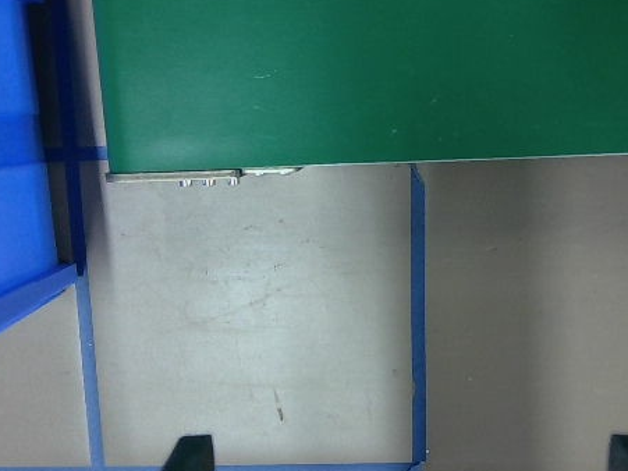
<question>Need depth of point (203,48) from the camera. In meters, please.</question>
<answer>0.369 meters.</answer>
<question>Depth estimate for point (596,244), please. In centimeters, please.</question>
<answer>43.7 centimeters.</answer>
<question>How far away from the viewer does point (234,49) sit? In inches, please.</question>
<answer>14.5 inches.</answer>
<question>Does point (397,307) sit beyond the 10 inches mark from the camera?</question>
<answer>Yep.</answer>
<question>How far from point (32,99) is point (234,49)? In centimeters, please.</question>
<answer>16.0 centimeters.</answer>
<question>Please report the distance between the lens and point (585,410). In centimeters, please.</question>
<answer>46.0 centimeters.</answer>
